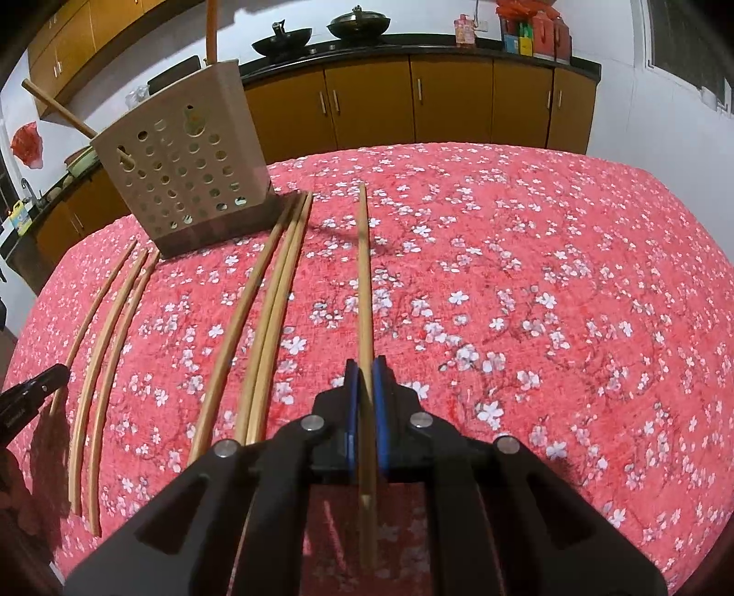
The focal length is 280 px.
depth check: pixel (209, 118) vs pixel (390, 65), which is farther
Pixel (390, 65).
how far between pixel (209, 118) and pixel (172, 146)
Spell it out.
Four centimetres.
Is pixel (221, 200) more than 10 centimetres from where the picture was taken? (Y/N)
Y.
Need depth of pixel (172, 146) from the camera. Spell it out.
Fifteen centimetres.
